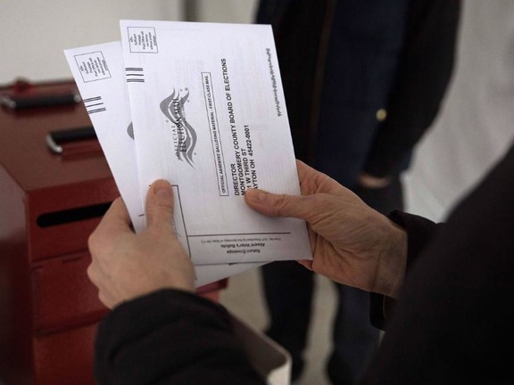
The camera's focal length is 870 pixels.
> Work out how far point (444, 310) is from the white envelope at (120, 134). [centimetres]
33.3cm
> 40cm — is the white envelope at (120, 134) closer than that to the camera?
no
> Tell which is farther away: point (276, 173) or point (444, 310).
point (276, 173)
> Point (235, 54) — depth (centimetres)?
83.4cm
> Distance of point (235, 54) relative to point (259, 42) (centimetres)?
3.3cm
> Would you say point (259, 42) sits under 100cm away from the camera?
yes
